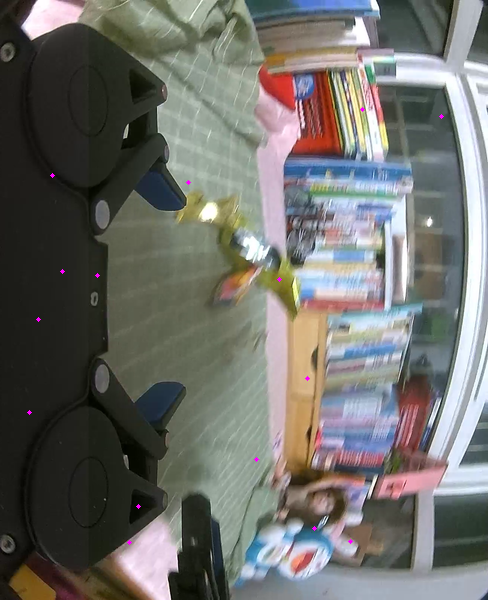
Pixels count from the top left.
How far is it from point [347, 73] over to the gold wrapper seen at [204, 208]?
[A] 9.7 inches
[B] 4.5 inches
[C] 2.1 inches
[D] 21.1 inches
D
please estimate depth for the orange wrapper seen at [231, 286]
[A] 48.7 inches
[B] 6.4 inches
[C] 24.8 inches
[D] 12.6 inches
D
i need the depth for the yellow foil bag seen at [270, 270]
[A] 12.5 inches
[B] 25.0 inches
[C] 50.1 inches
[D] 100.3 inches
A
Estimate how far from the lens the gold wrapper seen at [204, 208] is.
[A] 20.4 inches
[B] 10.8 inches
B
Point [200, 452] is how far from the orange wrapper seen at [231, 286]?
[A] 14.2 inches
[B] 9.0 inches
B
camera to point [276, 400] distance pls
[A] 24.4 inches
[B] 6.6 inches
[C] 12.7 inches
A
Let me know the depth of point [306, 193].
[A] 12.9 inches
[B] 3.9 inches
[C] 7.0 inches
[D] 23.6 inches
D
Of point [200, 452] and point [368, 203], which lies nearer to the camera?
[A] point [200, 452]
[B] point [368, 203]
A
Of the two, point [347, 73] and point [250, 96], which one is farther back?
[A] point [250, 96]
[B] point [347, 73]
B
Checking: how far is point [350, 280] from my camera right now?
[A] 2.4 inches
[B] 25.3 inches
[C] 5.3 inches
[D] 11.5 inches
B
